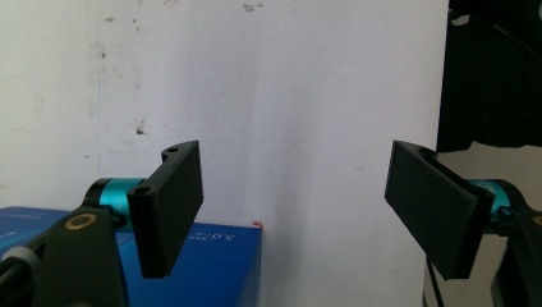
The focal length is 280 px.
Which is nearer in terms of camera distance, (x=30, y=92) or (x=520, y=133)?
(x=30, y=92)

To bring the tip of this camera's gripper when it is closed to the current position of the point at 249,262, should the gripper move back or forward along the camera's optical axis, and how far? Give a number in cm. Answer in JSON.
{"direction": "forward", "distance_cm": 7.9}

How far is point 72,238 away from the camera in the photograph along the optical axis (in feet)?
0.201

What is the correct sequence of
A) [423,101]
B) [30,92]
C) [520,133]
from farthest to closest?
[520,133] > [30,92] > [423,101]

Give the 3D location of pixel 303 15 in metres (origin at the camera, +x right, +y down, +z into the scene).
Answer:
(0.027, -0.115, 0.230)

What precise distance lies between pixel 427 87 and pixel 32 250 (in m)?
0.257

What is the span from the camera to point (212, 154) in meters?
0.245

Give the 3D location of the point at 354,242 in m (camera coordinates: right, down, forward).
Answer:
(0.072, 0.077, 0.240)

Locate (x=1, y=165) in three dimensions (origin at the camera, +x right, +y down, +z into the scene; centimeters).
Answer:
(-25.8, 1.1, 26.4)

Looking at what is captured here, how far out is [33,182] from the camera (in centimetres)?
26.3

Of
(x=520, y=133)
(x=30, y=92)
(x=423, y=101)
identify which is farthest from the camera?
(x=520, y=133)

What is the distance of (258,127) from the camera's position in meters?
0.240

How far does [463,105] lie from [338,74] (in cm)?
22.2

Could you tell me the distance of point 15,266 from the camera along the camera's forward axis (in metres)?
0.061

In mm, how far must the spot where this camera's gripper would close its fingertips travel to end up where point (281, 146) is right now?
127

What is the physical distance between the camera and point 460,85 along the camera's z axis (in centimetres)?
34.0

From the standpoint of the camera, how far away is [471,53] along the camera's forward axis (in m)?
0.334

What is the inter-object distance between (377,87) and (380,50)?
0.030 metres

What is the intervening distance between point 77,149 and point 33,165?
48mm

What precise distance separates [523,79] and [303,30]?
28.9cm

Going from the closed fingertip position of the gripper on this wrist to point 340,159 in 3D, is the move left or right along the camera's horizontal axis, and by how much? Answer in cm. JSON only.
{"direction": "right", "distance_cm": 4.9}

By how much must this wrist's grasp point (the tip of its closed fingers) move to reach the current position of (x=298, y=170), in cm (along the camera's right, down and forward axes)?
(1.4, 0.7, 12.7)

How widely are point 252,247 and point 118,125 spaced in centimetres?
16.3

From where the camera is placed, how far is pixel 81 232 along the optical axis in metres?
0.063

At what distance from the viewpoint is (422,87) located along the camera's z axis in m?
0.227

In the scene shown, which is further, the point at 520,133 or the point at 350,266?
the point at 520,133
